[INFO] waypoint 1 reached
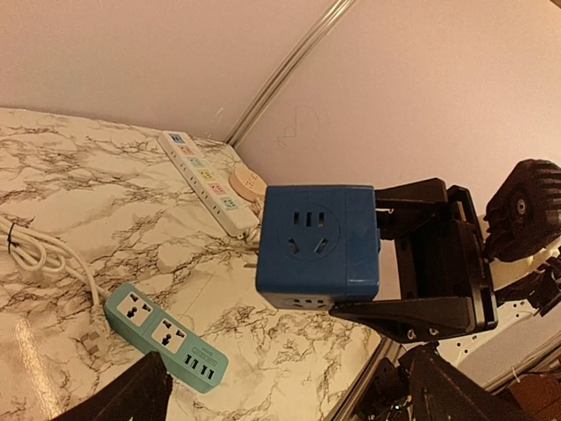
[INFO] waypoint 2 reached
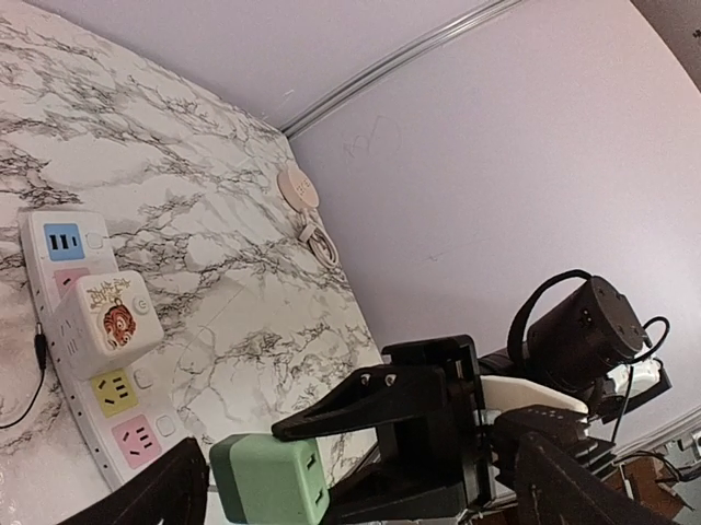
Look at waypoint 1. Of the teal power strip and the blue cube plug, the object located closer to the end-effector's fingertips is the blue cube plug.
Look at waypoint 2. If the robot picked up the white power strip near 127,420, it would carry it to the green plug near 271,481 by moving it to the right in the frame.
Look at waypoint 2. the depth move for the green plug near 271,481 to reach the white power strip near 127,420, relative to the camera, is farther
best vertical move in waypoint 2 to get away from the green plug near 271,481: up
